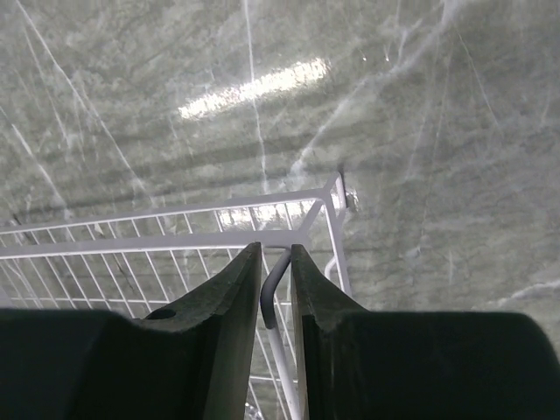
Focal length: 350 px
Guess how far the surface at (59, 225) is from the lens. roughly 14.2 inches
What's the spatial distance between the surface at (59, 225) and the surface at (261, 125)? roughly 10.2 inches
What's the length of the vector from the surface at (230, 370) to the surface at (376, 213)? roughly 7.8 inches
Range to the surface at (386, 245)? roughly 10.2 inches
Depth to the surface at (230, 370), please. roughly 2.8 inches
